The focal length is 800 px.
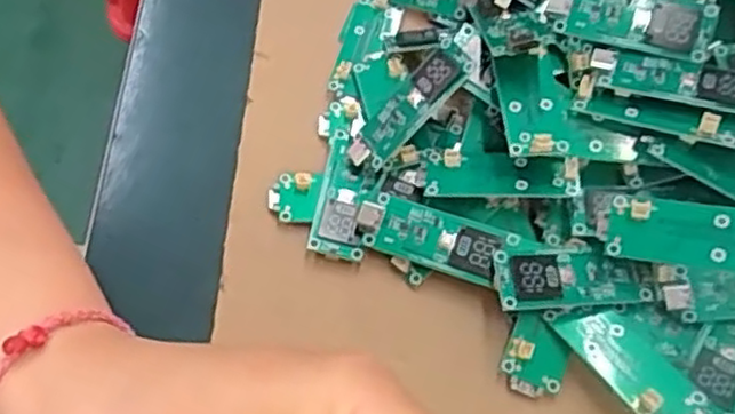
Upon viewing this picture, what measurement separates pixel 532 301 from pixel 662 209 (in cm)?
4.8

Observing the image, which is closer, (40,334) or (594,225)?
(40,334)

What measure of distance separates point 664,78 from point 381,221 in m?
0.10

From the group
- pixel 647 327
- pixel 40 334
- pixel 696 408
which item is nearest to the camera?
pixel 40 334

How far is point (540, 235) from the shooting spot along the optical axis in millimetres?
270

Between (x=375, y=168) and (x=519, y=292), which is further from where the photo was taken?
(x=375, y=168)

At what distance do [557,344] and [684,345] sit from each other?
3.6cm

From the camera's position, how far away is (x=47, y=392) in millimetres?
173

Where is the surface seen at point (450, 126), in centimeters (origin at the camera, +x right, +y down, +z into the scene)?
(2.9, -2.8, 28.2)

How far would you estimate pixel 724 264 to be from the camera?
239 mm

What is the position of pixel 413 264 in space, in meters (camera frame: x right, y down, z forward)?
(0.015, 0.019, 0.263)

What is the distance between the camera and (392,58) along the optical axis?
0.29 metres

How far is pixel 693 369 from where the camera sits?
24.0cm

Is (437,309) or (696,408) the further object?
(437,309)

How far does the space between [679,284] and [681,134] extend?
4.5 cm

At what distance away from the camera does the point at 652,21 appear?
26.1 centimetres

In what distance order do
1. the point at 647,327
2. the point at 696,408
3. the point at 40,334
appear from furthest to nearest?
the point at 647,327 > the point at 696,408 > the point at 40,334

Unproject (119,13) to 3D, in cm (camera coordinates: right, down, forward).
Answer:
(-36.2, -28.3, 113.4)

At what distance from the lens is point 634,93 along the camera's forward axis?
10.06 inches

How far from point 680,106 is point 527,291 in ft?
0.24

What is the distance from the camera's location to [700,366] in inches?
9.49

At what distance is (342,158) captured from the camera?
0.28m
